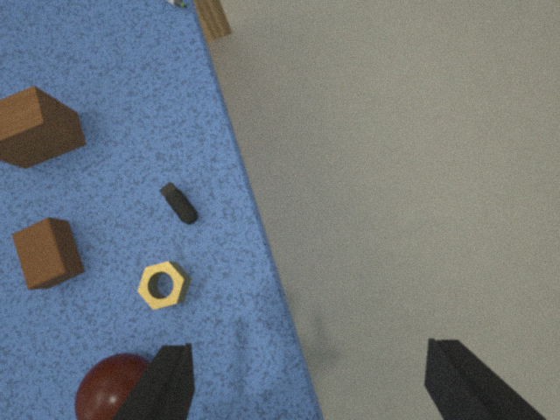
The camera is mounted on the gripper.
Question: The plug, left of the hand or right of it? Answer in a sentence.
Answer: With respect to the fingers, the plug is located on the left.

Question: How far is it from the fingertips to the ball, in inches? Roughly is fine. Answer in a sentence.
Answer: Distance from the claw tips to the ball is estimated at 9in.

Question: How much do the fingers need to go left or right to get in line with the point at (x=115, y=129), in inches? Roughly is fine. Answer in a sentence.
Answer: Measured sideways from the fingers, the position of the point at (x=115, y=129) is 7in to the left.

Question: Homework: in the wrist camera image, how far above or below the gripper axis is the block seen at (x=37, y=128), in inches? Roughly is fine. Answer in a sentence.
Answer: In the gripper frame, the block seen at (x=37, y=128)'s up/down displacement from the approach line is 3in up.

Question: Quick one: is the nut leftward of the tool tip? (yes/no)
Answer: yes

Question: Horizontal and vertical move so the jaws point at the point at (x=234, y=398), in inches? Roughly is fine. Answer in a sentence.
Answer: The alignment correction needed for the point at (x=234, y=398) in the gripper's own frame is 2in to the left and 7in down.

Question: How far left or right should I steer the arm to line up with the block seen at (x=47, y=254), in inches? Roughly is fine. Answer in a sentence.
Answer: Centering the tool tip on the block seen at (x=47, y=254) calls for a sideways translation of 9in to the left.

